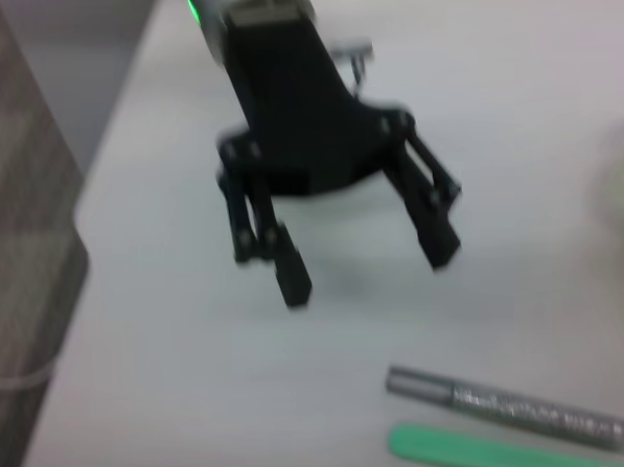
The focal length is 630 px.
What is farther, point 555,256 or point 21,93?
point 21,93

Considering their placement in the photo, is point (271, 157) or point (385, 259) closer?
point (271, 157)

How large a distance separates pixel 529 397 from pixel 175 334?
0.630ft

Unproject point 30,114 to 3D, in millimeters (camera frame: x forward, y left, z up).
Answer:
(1853, 809, 343)

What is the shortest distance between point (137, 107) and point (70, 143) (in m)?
0.403

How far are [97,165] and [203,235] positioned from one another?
120mm

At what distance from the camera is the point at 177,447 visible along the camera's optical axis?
1.026ft

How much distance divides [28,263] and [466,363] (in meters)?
1.338

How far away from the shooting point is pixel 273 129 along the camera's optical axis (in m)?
0.260

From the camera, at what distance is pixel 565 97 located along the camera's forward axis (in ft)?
1.609

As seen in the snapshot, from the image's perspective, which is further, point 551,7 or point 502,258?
point 551,7

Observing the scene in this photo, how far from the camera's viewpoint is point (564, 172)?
43.1 centimetres

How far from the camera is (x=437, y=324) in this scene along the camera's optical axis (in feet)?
1.156

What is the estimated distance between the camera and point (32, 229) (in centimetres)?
152.9

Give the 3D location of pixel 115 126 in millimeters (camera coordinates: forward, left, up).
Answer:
(512, 157, 85)

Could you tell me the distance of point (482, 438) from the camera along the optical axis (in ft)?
0.991

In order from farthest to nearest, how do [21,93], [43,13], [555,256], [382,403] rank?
1. [21,93]
2. [43,13]
3. [555,256]
4. [382,403]

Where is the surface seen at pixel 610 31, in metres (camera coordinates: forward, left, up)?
(0.551, -0.259, 0.175)

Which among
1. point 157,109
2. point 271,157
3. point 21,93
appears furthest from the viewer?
point 21,93

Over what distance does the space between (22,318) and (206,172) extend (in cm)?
107.2

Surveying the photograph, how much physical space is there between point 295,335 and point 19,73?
1925 millimetres

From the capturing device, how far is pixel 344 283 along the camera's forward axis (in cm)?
37.8

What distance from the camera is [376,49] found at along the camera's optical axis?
563 millimetres
